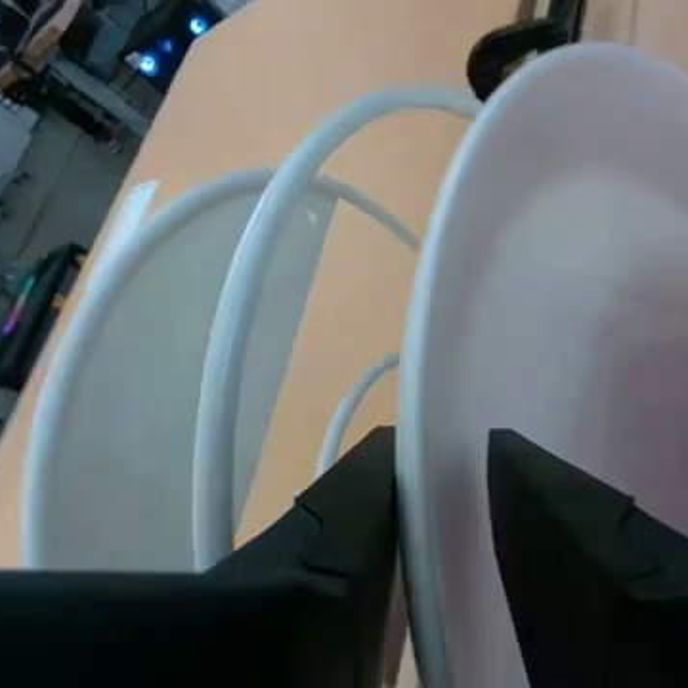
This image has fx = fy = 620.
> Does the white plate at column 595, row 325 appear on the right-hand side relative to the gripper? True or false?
True.
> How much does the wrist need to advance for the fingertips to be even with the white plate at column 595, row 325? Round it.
6 cm in the pointing direction.
